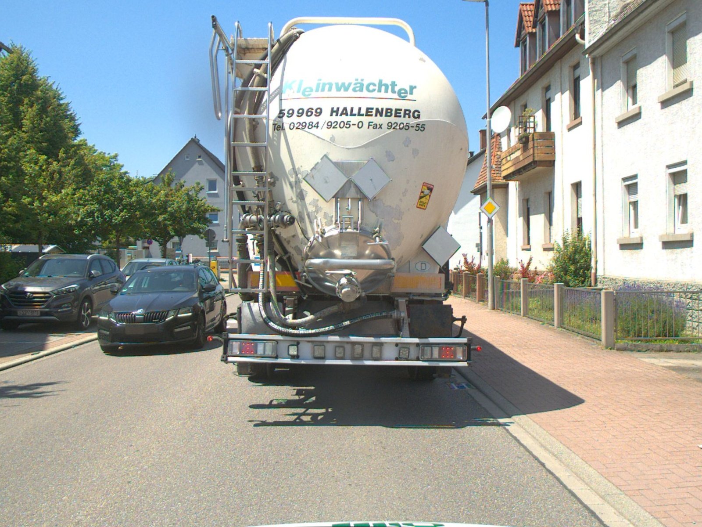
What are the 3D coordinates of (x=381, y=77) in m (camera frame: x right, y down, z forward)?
(0.28, -1.67, 6.66)

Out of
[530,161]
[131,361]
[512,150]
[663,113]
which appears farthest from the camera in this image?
[512,150]

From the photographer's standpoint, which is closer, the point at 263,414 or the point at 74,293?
the point at 263,414

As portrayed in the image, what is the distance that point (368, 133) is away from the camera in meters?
6.51

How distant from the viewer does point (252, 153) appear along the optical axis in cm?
683

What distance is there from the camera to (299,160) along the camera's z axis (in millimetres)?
6625

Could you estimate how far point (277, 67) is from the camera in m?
6.77

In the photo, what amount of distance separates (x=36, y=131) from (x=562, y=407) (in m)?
40.7

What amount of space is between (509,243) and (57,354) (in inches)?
825

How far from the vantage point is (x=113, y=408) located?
300 inches

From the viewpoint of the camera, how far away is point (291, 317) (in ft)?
22.6

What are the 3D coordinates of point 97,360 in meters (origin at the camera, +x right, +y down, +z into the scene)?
(-4.10, 1.49, 11.46)

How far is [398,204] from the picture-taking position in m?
6.63

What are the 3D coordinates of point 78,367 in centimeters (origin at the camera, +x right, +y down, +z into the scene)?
(-412, 150, 1073)

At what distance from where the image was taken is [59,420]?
22.8 feet

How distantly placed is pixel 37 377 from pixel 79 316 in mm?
5809

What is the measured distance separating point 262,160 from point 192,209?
2961 cm

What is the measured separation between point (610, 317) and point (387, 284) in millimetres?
5968

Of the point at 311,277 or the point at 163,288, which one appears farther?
the point at 163,288

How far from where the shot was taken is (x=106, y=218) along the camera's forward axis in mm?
26295

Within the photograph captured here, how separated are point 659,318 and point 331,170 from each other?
8376 millimetres

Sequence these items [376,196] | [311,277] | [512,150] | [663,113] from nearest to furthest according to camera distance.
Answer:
[376,196], [311,277], [663,113], [512,150]
